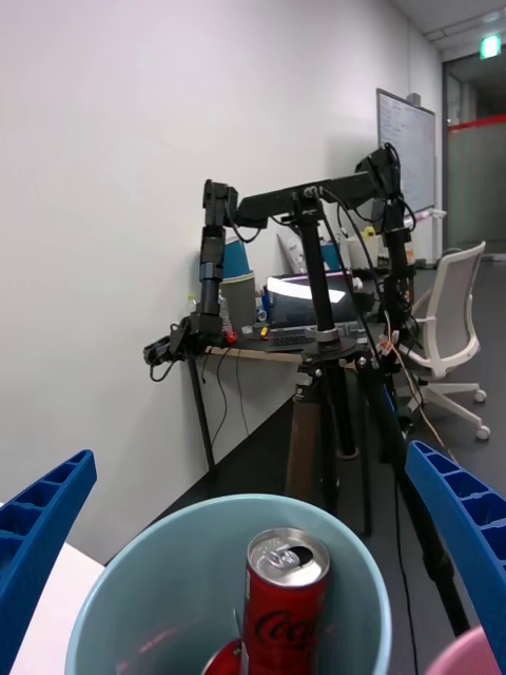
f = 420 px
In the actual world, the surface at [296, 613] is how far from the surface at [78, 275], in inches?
That's roughly 54.1 in.
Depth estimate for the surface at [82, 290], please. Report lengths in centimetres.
The camera is 142.3 cm from the surface at [82, 290].
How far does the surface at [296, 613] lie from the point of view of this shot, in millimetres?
The camera is 234 mm from the surface at [296, 613].
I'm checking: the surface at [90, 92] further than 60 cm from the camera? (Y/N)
Y
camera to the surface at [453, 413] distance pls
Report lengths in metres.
Looks like 2.299 m.
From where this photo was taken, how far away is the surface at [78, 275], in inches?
55.4 in from the camera.
